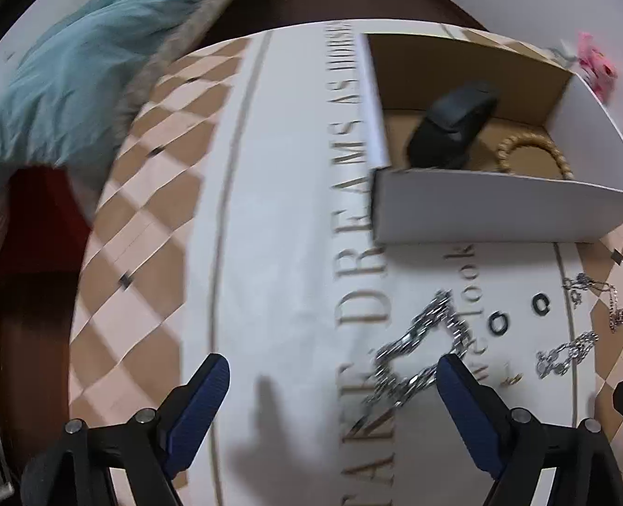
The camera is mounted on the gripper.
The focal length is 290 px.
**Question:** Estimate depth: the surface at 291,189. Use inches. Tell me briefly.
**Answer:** That's 7.2 in.

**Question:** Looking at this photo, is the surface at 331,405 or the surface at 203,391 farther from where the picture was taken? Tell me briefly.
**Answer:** The surface at 331,405 is more distant.

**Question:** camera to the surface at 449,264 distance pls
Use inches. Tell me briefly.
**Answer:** 5.9 in.

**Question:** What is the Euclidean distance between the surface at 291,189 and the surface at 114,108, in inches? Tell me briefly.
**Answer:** My estimate is 12.4 in.

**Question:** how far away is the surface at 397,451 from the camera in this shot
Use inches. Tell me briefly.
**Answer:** I'd estimate 4.6 in.

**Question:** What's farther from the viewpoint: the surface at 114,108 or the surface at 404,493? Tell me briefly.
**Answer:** The surface at 114,108.

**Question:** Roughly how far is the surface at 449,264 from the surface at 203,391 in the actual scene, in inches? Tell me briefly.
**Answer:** ~5.5 in

